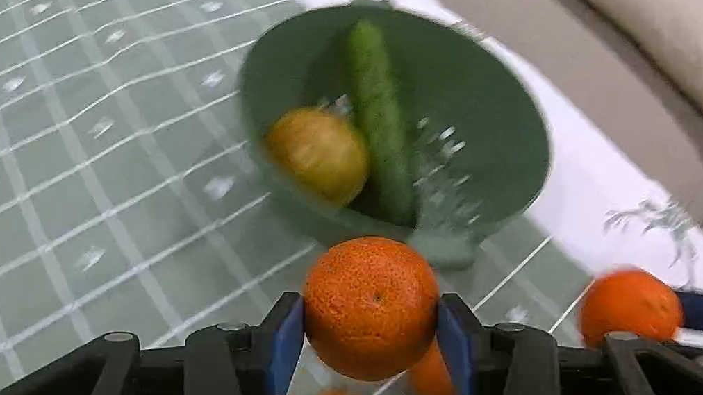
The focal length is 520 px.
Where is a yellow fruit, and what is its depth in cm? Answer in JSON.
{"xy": [312, 143], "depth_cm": 29.7}
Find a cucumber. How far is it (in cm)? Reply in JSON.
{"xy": [374, 96], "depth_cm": 33.9}
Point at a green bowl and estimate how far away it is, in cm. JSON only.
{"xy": [483, 149], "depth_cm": 36.9}
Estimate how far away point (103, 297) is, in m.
0.266
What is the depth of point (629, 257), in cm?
37.6
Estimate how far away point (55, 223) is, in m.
0.284
